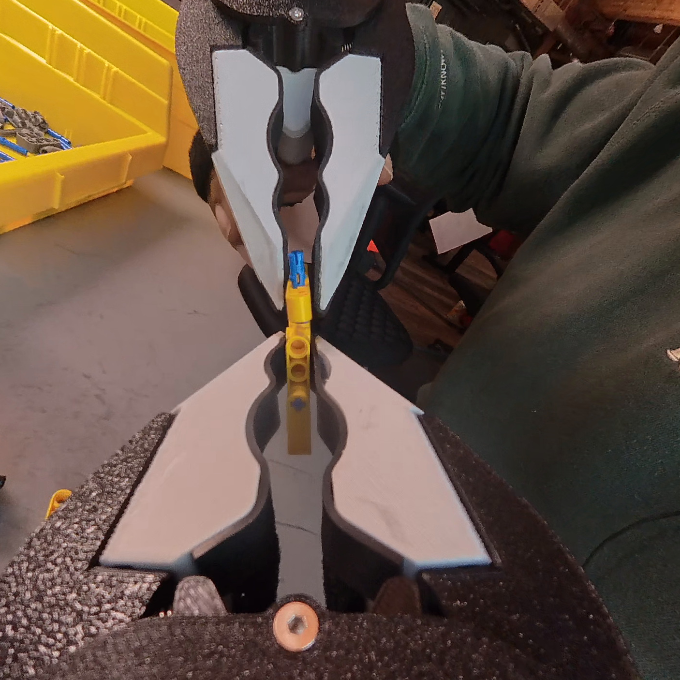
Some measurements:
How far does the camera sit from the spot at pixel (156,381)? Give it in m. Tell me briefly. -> The camera is separated from the spot at pixel (156,381) by 0.218 m.
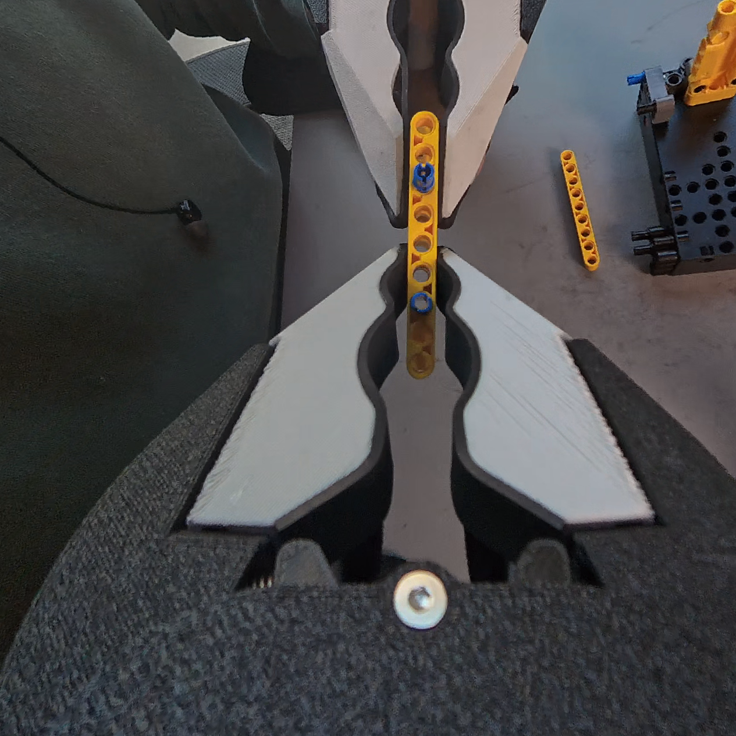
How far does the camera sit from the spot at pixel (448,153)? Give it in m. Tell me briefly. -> The camera is separated from the spot at pixel (448,153) by 0.127 m.
